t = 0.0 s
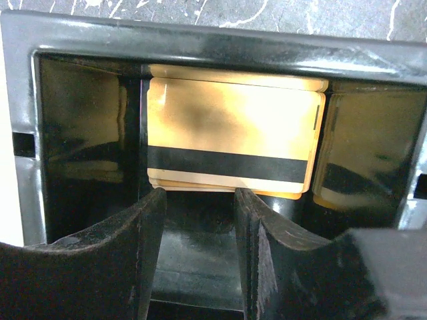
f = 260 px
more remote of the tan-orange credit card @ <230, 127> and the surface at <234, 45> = the tan-orange credit card @ <230, 127>
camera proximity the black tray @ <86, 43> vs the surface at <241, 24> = the black tray @ <86, 43>
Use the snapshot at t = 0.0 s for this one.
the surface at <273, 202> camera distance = 15.6 cm
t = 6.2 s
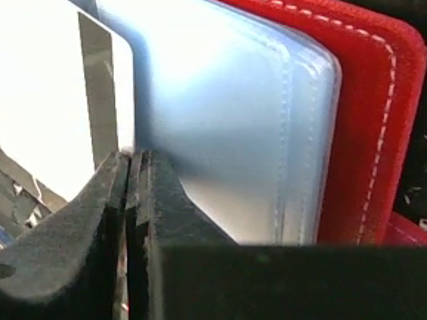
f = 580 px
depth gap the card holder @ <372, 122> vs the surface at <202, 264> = 6.2 cm
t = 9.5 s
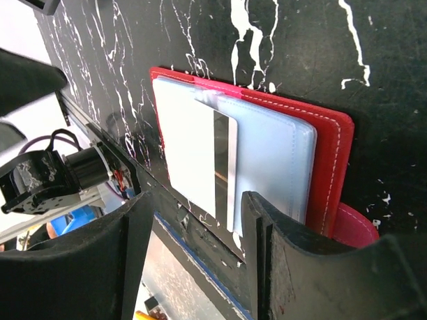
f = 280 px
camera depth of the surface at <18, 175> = 36.3 cm
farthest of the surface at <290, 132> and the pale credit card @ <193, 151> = the pale credit card @ <193, 151>
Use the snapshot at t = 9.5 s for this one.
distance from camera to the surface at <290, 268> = 6.5 cm
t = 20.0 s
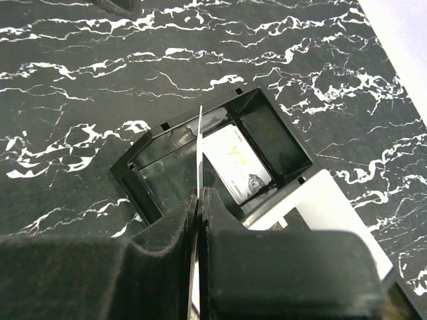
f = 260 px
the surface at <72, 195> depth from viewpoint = 26.9 cm
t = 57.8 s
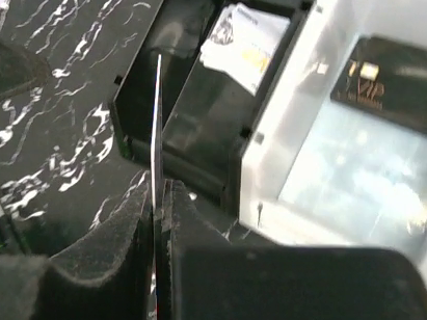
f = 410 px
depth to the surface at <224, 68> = 35.4 cm
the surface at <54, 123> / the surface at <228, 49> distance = 20.8 cm
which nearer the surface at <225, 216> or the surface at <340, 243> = the surface at <340, 243>
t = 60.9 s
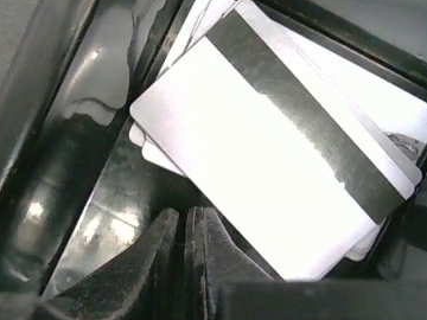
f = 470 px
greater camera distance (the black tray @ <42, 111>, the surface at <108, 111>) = the surface at <108, 111>
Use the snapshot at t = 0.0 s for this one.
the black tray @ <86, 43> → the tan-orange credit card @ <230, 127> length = 7.4 cm
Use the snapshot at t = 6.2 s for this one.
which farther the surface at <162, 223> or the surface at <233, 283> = the surface at <162, 223>
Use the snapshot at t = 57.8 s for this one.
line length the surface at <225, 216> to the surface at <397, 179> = 13.0 cm
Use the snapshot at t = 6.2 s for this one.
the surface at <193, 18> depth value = 11.1 cm
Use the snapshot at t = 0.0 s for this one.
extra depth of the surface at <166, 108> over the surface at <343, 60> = 5.4 cm
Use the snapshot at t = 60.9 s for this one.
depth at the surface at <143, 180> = 15.9 cm
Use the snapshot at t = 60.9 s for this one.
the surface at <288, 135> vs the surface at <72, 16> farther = the surface at <288, 135>
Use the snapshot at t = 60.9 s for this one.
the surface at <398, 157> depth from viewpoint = 15.6 cm
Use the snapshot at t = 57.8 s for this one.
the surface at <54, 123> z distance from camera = 43.0 cm
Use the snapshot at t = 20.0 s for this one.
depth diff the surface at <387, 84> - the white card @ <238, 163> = 14.8 cm
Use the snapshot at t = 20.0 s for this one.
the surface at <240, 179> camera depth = 32.4 cm
